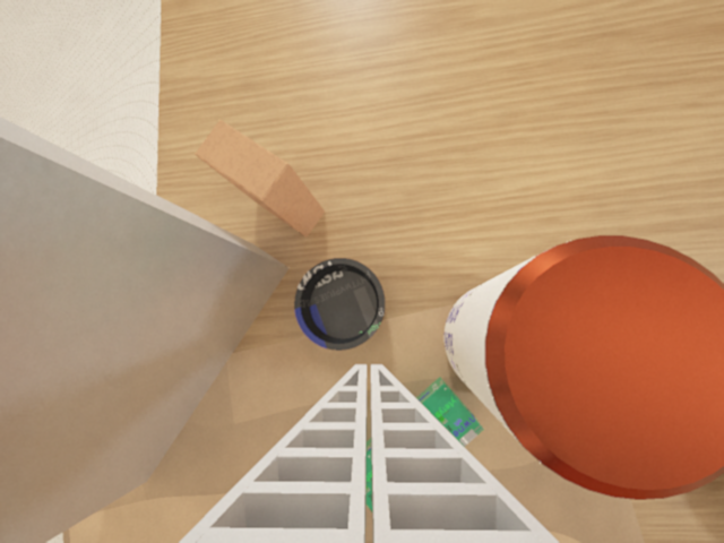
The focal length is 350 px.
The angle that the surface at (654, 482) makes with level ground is 0 deg.
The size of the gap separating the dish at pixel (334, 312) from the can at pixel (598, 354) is 0.036 m.
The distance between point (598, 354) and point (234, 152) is 0.163 m.
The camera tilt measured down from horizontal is 79 deg.
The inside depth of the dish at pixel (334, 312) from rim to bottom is 0.013 m.
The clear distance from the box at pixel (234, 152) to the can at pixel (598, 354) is 0.102 m.
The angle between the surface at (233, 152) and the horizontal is 0 deg.
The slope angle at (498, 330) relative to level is 45 deg.
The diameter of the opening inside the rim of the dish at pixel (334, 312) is 0.047 m.
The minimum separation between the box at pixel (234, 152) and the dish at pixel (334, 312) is 0.024 m.
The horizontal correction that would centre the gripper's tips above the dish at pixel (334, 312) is 0.041 m.
